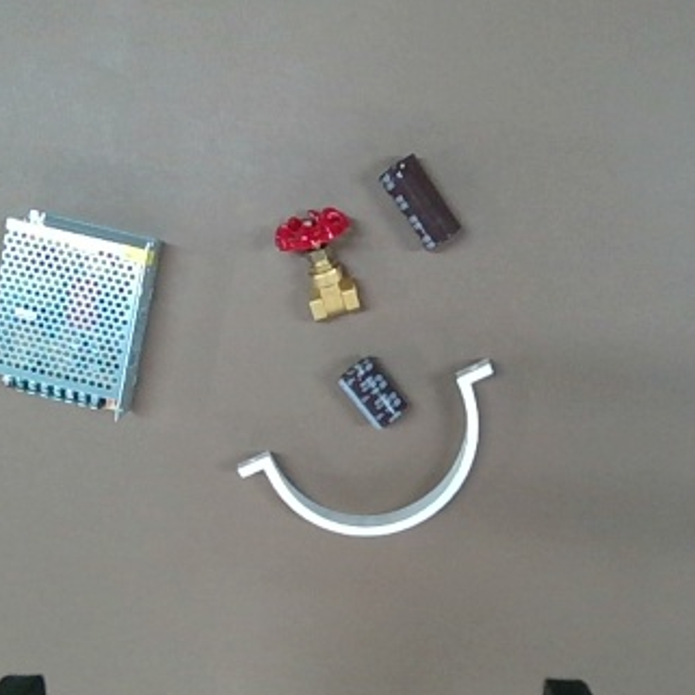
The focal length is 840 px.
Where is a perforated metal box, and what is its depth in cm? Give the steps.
Pixel: (72, 302)
Endpoints: (53, 398), (86, 223)
Size in pixels = sqrt((86 - 53)^2 + (398 - 223)^2) = 178 px
Actual size: about 13.0 cm
Distance = focal length * actual size / size in pixels = 840 * 13.0 / 178 = 61.3 cm
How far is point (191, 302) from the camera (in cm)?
61.6
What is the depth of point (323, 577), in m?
0.66
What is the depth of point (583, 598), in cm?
65.4
